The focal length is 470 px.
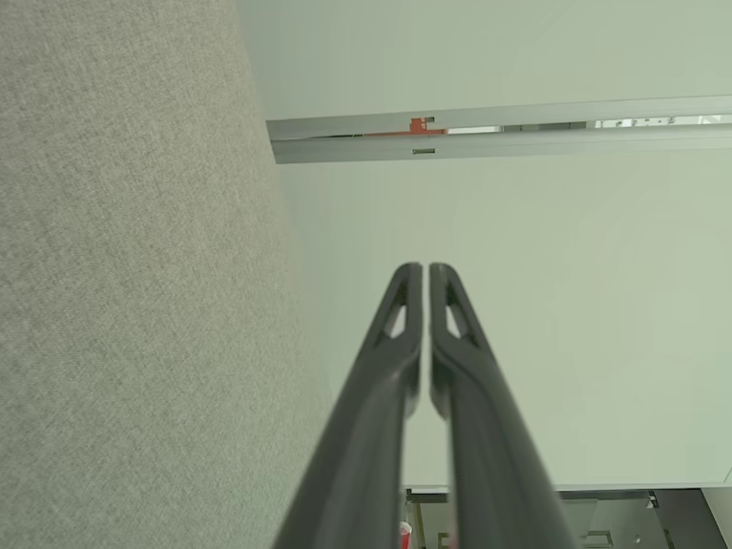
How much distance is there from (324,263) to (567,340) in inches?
19.78

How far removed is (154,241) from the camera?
0.240 meters

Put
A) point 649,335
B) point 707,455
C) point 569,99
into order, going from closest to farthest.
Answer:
point 569,99
point 649,335
point 707,455

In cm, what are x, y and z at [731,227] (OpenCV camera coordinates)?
(62.2, -7.9, 72.5)

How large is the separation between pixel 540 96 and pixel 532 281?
33.3 centimetres

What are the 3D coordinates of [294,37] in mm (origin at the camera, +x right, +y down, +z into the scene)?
(-101, -337, 652)

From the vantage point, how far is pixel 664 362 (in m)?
0.904

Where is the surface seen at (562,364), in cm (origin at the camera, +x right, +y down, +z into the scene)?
(40.7, 18.5, 93.7)

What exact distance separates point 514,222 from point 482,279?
0.127m

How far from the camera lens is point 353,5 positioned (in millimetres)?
617

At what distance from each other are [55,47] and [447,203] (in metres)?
0.639

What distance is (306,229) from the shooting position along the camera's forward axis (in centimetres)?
83.1

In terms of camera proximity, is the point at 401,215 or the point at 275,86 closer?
the point at 275,86

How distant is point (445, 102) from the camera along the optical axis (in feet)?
2.207

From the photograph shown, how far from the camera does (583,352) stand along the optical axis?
35.93 inches

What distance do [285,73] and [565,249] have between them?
542mm

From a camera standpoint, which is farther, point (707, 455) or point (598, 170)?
point (707, 455)

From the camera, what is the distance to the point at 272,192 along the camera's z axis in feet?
1.313

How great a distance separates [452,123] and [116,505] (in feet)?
2.062

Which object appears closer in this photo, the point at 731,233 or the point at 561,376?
the point at 731,233

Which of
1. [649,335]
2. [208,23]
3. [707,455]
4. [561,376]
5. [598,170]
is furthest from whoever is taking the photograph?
[707,455]

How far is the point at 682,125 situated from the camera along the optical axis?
643mm

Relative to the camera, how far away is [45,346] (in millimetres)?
180
